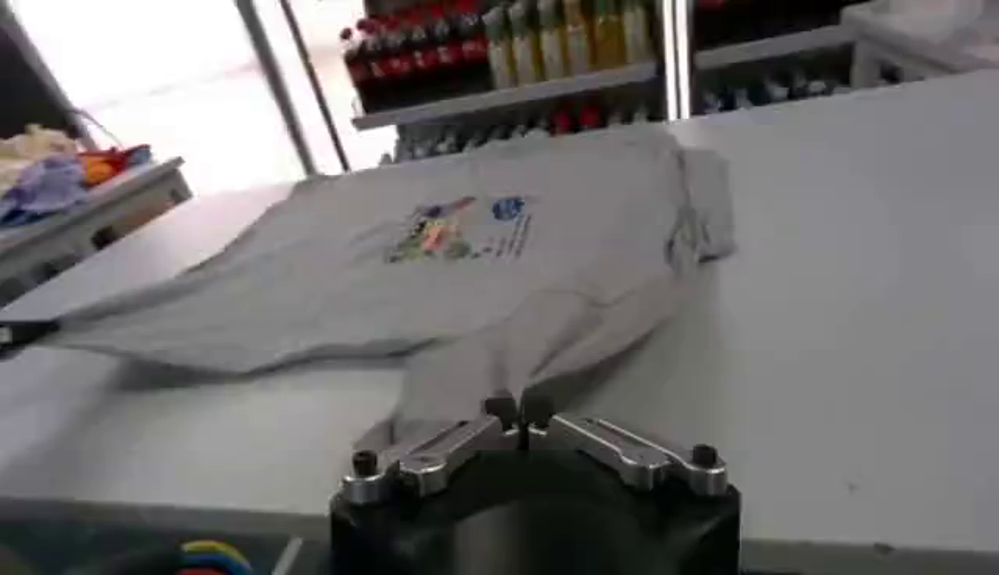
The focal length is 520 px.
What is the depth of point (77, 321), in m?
0.46
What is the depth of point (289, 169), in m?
2.49
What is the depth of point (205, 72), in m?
2.30
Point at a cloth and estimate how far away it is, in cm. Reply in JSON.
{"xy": [494, 263], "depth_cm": 44.2}
